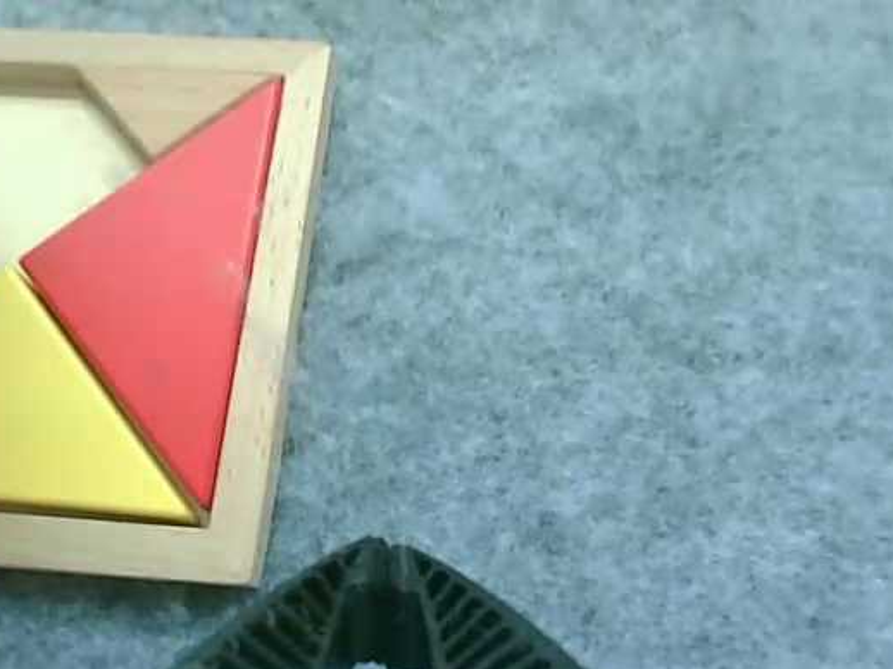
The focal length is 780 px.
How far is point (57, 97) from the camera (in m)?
0.178
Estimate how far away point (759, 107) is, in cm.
17.5
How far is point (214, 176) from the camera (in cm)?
16.3
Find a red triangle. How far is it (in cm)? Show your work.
Location: (145, 276)
Edges: (27, 256), (246, 294)
Apparent size = √((246 - 27)² + (294 - 256)²) = 222 px
Physical size ≈ 4.6 cm
Depth = focal length · physical size / apparent size = 780 · 4.6 / 222 = 16.2 cm
